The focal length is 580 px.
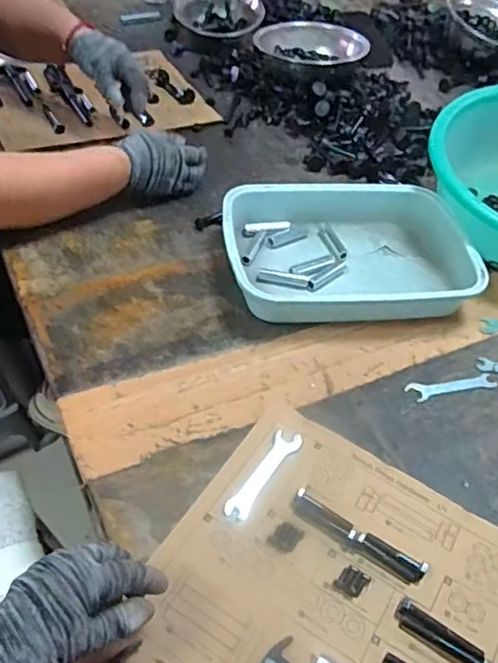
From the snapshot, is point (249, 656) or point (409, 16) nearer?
point (249, 656)

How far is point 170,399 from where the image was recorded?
0.634 meters

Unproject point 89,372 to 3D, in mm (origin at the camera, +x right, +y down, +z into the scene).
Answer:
(-179, 47, 649)

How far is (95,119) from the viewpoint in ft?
3.487

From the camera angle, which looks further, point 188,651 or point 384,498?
point 384,498

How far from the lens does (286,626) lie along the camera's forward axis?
466 millimetres

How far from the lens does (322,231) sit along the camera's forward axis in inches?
34.27

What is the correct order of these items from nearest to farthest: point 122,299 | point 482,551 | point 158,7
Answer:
point 482,551 → point 122,299 → point 158,7

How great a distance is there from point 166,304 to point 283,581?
0.379 metres

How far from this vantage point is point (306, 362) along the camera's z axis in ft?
2.263

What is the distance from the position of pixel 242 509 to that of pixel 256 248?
400 mm

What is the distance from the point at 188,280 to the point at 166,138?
22.2 centimetres

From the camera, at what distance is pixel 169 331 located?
27.90 inches

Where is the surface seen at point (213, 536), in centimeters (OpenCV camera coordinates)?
(-3.3, 19.1, 52.2)

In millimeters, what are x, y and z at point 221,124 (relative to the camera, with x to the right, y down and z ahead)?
(-49, -372, 1093)

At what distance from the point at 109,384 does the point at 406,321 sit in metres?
0.382

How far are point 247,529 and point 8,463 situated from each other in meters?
1.055

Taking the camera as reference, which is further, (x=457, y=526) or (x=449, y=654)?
(x=457, y=526)

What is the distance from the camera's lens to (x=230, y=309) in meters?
0.749

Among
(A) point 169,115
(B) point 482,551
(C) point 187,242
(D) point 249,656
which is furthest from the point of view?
(A) point 169,115

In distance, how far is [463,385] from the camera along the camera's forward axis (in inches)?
26.82

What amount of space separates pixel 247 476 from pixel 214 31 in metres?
1.145

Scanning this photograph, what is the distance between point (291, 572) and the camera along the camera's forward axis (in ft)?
1.653
